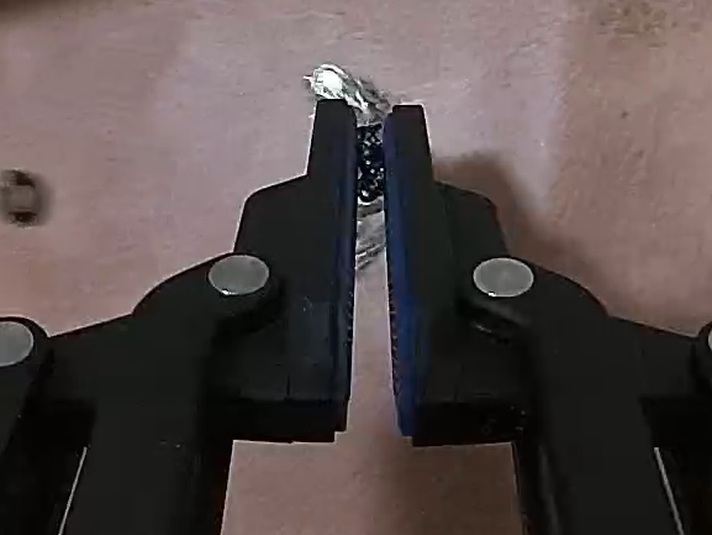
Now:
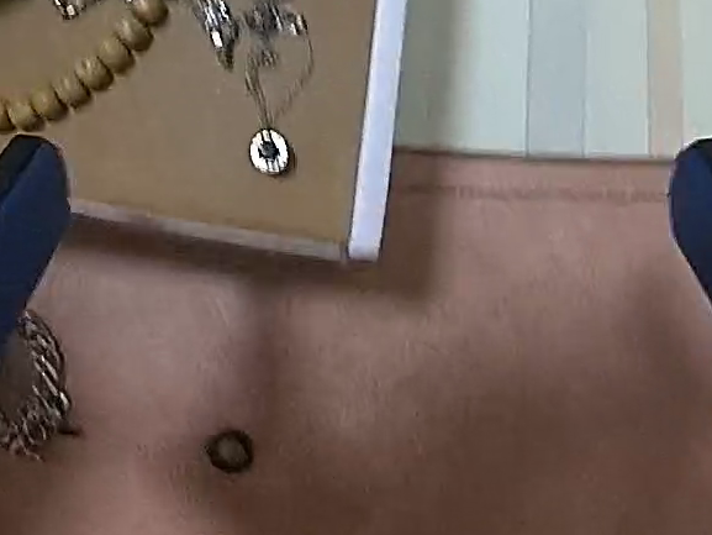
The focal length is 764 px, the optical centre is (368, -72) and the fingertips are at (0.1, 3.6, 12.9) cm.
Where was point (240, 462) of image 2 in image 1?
[33, 208]
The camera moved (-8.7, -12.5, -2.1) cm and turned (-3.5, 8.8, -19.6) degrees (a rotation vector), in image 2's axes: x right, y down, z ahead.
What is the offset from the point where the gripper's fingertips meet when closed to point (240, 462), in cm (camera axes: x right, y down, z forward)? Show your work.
Match in image 1: (33, 208)
Lens distortion: too large to triangulate
Depth by eye ≈ 17.2 cm
Right of the camera ≈ -3.5 cm
Down from the camera ≈ 14.8 cm
From the fingertips = (right, down, depth) - fingertips = (-3.5, 14.8, 17.2) - (0.1, 3.6, 12.9) = (-3.6, 11.2, 4.3) cm
Between the fingers? no
